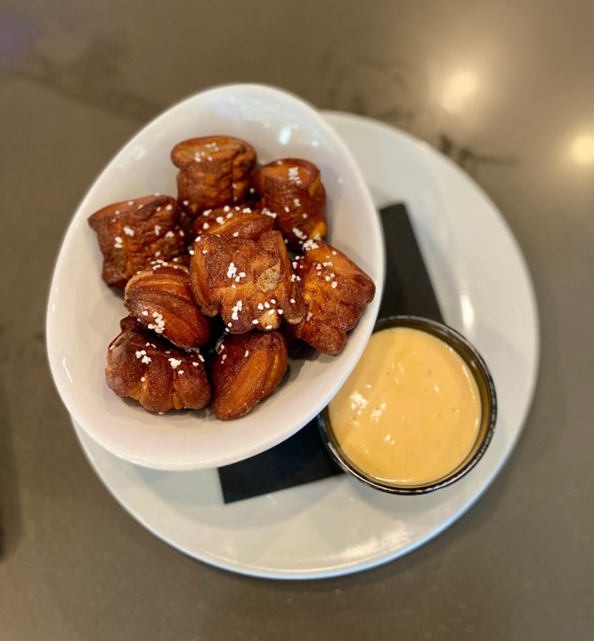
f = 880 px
Tell me the distance between the pile of pretzel bites near (224, 279) and the black napkin near (309, 442).
[A] 0.118 meters
[B] 0.234 meters
Answer:
[A]
Any idea how wide the white ceramic bowl near (103, 306) is?
[A] 0.109 meters
[B] 0.076 meters
[C] 0.157 meters
[D] 0.226 meters
Answer:
[C]
What's the grasp width for the dipping sauce cup near (411, 409)?
[A] 0.040 meters
[B] 0.061 meters
[C] 0.026 meters
[D] 0.092 meters
Answer:
[D]
Does the white plate near (342, 501) have a width larger than 0.1 meters?
[A] Yes
[B] No
Answer:
[A]
is the pile of pretzel bites near (224, 279) over 0.21 meters wide
[A] No
[B] Yes
Answer:
[A]
Please tell me the depth of the white plate near (342, 501) as seen from the camera.
[A] 0.679 meters
[B] 0.475 meters
Answer:
[B]
